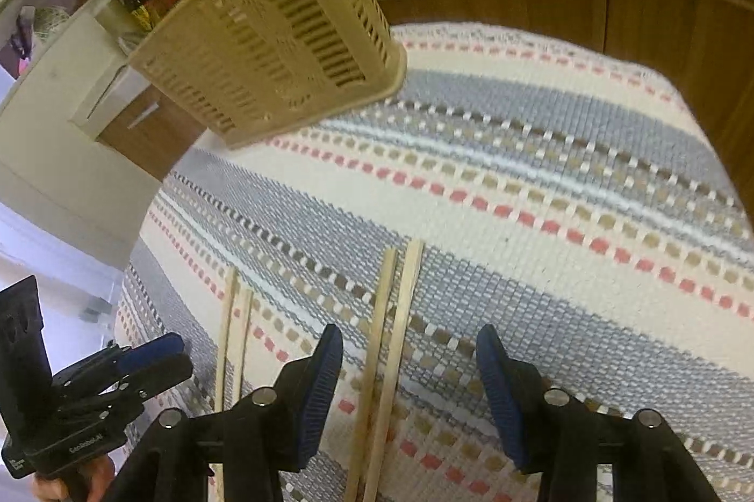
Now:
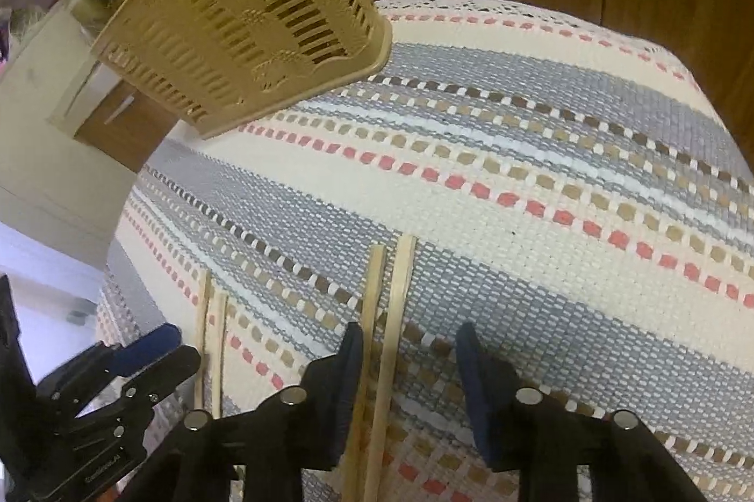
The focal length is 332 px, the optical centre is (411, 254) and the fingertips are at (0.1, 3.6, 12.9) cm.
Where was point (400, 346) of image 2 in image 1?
[407, 335]
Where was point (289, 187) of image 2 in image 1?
[312, 197]
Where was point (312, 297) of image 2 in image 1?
[331, 293]
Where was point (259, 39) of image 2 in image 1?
[287, 63]
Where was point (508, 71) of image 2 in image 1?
[509, 97]
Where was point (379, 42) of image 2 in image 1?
[395, 68]
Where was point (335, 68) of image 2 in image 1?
[355, 92]
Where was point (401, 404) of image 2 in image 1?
[405, 385]
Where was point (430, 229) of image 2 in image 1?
[436, 235]
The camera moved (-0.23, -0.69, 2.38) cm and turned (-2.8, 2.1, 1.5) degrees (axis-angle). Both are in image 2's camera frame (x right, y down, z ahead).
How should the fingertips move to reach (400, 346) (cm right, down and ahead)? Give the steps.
Match in image 1: (407, 335)
Lens distortion: small
Without the rotation = (407, 335) rotated by (2.8, -2.1, -1.5) degrees = (397, 318)
Shift in y = 318 - 346 = -28 px
Pixels from centre = 318 - 254 = 64 px
Depth = (focal length * move down - pixels from centre * move ahead) / shift = (332 * (-0.69) - 64 * 2.38) / (-28) = (-229.08 - 152.32) / (-28) = -381.4 / (-28) = 13.6 cm
Right of the camera = (x - centre x) * depth / focal length = (400 - 411) * 13.6 / 332 = -0.5 cm
Down from the camera = (y - centre y) * depth / focal length = (346 - 254) * 13.6 / 332 = 3.8 cm
Offset = (right, down, depth) - fingertips = (-0.5, 3.8, 13.6) - (0.1, 3.6, 12.9) = (-0.6, 0.2, 0.7) cm
If I closed now, would that point be between the fingertips? maybe
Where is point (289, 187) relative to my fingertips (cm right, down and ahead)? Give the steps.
Match in image 1: (312, 197)
Lens distortion: small
Without the rotation = (312, 197) rotated by (2.8, -2.1, -1.5) degrees = (296, 182)
Shift in x = 296 - 289 = 7 px, too small to triangulate
Estimated depth: about 18.3 cm
Right of the camera: about -7.2 cm
Down from the camera: about -4.0 cm
Offset = (right, down, depth) - fingertips = (-7.2, -4.0, 18.3) - (0.1, 3.6, 12.9) = (-7.3, -7.6, 5.4) cm
If I closed now, would that point be between the fingertips? no
